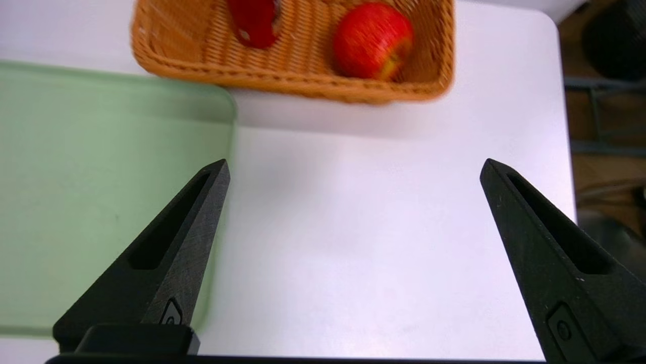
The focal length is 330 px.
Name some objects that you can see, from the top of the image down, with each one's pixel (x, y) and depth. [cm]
- dark red bottle: [256, 24], 34.5 cm
- orange wicker basket: [195, 40], 36.7 cm
- red apple: [374, 40], 32.0 cm
- green tray: [88, 160], 34.2 cm

